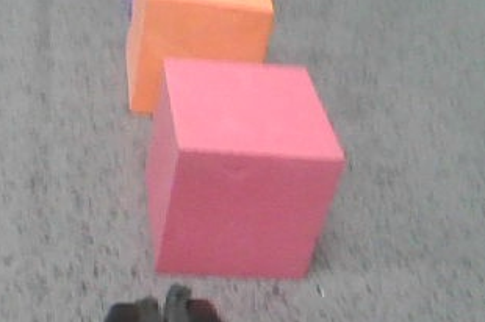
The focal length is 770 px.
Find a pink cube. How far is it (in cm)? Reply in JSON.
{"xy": [246, 161], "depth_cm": 26.1}
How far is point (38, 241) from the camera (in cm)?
29.9
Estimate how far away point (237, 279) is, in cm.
29.7
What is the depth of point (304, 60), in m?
0.443
